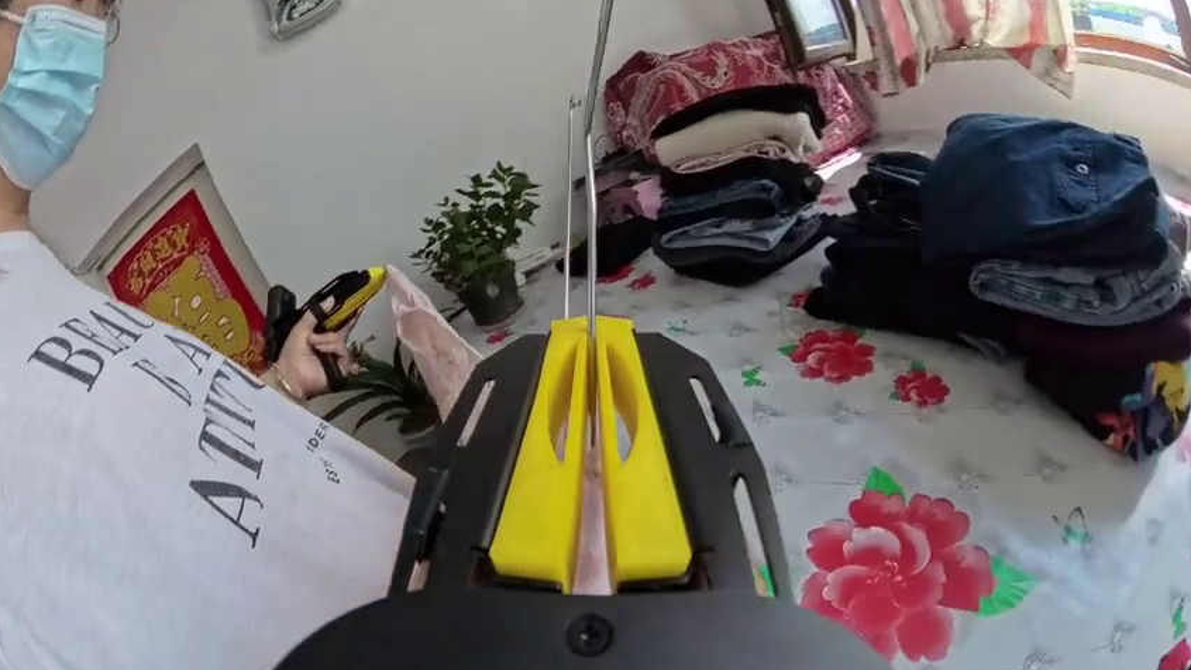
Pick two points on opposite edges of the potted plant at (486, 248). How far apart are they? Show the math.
True span ≈ 39.0 cm
Opposite edges: (446, 288), (536, 200)
Span in pixels = √((536 − 446)² + (288 − 200)²) = 126 px
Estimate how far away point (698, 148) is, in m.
0.81
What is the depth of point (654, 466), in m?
0.07
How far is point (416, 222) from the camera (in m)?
1.48
